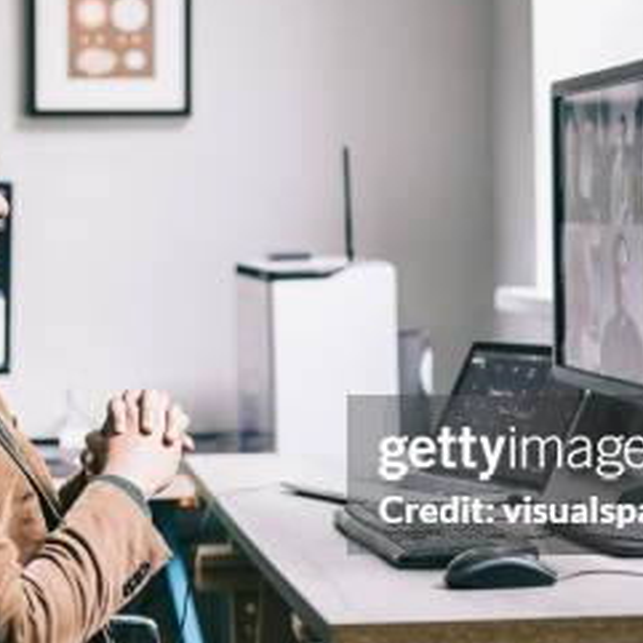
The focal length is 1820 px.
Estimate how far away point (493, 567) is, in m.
1.84
